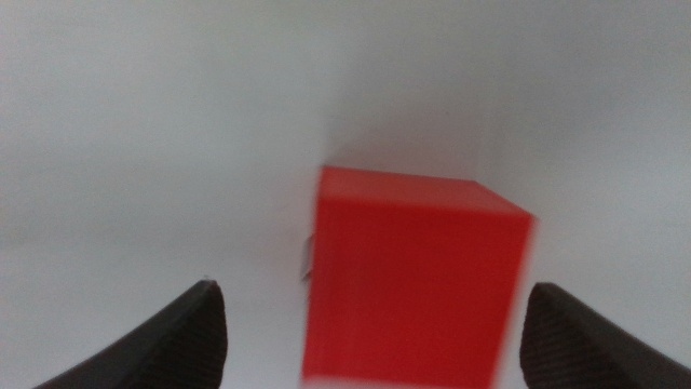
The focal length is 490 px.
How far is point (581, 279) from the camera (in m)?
0.157
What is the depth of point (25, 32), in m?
0.129
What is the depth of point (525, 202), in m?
0.150
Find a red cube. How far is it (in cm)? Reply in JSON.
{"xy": [421, 237], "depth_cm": 11.1}
